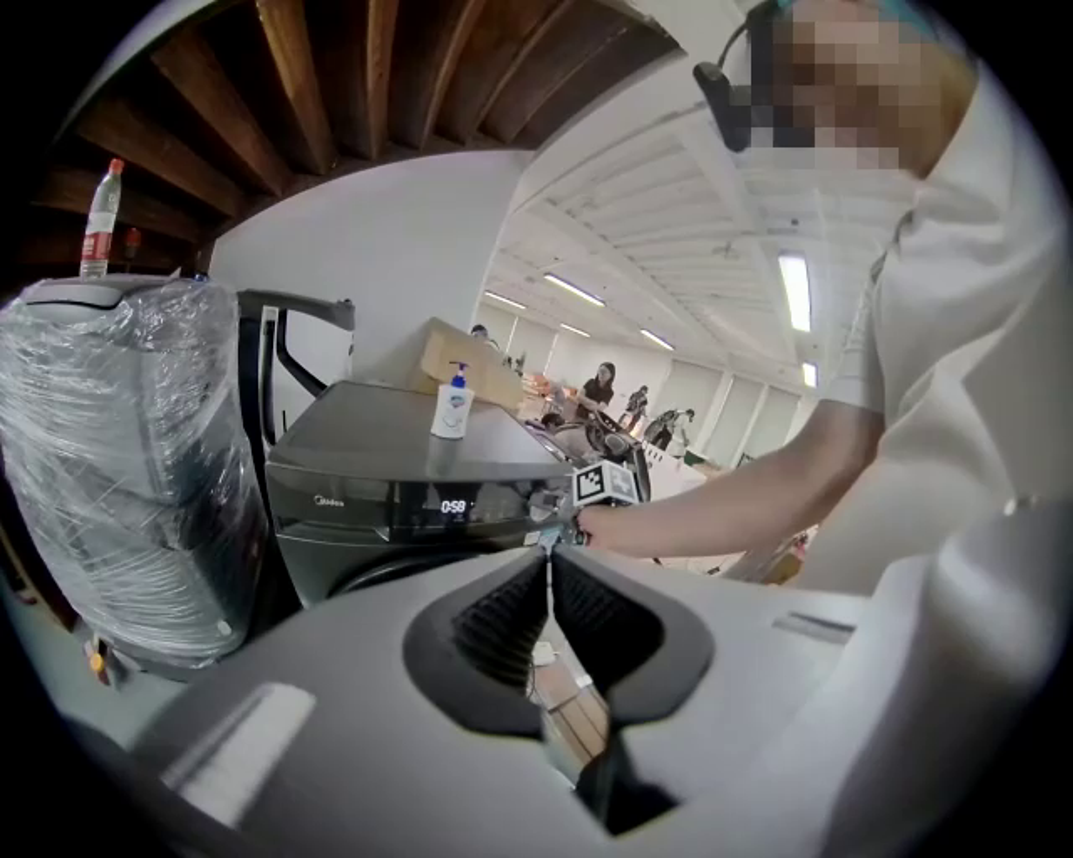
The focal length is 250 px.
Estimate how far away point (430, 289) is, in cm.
146.8
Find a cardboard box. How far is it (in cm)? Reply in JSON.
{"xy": [490, 379], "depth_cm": 126.1}
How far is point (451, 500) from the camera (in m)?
0.41
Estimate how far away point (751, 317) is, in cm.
263.4
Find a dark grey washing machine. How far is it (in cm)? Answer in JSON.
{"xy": [374, 498], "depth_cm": 33.9}
